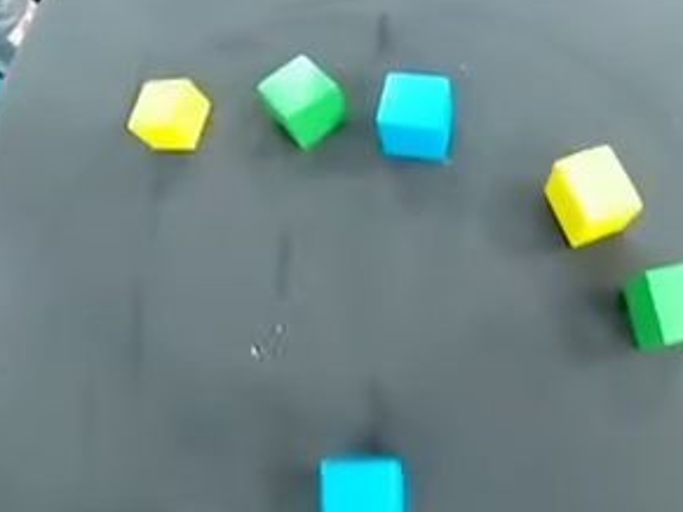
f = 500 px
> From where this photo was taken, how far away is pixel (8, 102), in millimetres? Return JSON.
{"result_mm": 354}
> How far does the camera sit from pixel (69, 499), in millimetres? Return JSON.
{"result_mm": 230}
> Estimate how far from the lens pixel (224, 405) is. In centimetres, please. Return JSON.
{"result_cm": 22.7}
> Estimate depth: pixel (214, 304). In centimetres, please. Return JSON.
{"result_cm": 24.4}
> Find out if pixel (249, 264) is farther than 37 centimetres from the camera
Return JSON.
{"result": false}
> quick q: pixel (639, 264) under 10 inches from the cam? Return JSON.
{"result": true}
